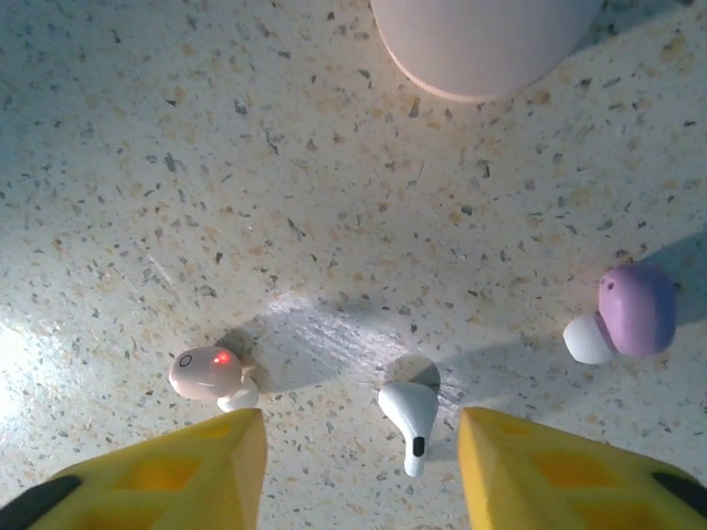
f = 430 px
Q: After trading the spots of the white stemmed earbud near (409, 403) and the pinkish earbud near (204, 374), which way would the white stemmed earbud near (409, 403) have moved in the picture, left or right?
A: left
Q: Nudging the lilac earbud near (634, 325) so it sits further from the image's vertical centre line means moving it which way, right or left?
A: right
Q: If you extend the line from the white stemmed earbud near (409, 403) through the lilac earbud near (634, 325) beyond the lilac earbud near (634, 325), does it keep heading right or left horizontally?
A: right
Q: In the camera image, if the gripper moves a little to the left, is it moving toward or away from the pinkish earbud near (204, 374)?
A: toward
